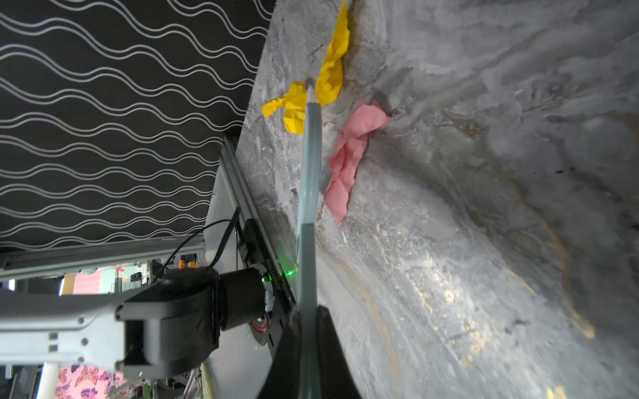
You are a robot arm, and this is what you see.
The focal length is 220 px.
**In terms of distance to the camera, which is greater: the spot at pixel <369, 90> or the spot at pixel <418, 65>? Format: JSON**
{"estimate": "spot at pixel <369, 90>"}

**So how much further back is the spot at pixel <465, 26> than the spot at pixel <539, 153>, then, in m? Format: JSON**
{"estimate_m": 0.024}

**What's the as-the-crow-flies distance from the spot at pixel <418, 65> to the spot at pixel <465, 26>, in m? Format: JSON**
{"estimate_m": 0.029}

